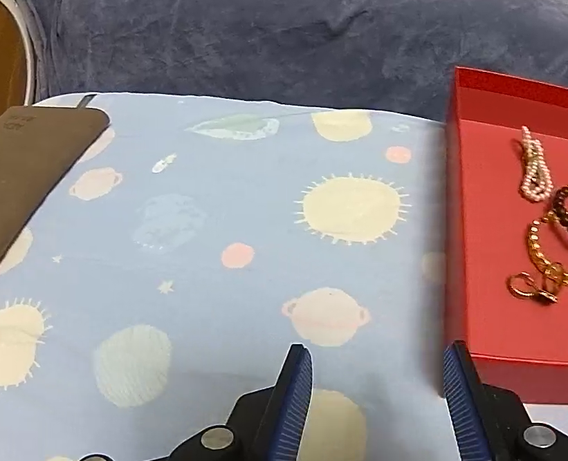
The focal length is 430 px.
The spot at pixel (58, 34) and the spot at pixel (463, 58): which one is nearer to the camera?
the spot at pixel (463, 58)
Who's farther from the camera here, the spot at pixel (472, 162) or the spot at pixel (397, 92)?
the spot at pixel (397, 92)
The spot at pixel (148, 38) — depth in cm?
80.2 centimeters
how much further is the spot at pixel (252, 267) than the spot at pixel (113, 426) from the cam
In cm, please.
5.6 centimeters
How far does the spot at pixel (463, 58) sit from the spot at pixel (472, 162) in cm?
44.7 centimeters
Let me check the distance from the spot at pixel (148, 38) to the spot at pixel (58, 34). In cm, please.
28.5 centimeters
